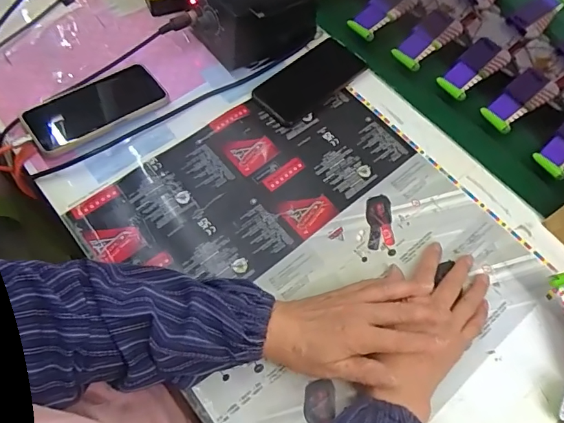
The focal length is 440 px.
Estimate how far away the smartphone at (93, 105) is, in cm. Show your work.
Edge pixels: (31, 138), (157, 81)
True size parallel to the image plane ≈ 17.1 cm
Size in the image = √((157 - 31)² + (138 - 81)²) = 138 px
Depth = focal length × true size / size in the image = 440 × 17.1 / 138 = 54.5 cm
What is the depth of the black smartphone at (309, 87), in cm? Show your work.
Edge pixels: (266, 111), (351, 52)
True size parallel to the image plane ≈ 13.9 cm
Size in the image = √((351 - 266)² + (111 - 52)²) = 103 px
Depth = focal length × true size / size in the image = 440 × 13.9 / 103 = 59.4 cm
